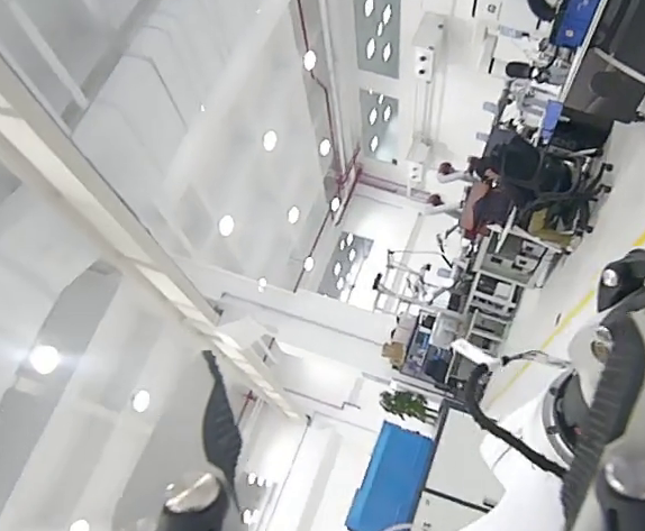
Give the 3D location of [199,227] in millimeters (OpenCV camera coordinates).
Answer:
(-1101, -379, 5242)

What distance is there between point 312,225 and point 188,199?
2.50m

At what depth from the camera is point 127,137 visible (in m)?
4.13

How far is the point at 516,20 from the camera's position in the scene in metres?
4.12

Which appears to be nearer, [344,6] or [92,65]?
[92,65]

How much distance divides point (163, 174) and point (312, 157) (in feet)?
8.48

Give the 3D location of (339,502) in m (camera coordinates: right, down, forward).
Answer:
(0.239, 2.803, 6.187)

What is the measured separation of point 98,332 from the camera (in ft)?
14.86

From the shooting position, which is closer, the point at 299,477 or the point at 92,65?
the point at 92,65

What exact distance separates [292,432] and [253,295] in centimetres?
210.1

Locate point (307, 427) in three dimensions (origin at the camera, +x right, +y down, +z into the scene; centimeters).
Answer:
(-14.4, 195.9, 656.7)

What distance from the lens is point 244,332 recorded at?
17.889 ft

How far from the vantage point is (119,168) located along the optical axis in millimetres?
4144

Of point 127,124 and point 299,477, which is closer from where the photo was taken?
point 127,124

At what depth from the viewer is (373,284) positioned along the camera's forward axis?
6852mm

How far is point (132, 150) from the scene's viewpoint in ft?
13.77

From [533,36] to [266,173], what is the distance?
3.07 m

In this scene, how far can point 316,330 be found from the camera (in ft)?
17.90

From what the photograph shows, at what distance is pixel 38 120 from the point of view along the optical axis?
325.7 cm

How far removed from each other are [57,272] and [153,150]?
3.855ft

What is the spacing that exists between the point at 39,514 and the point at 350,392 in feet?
11.36
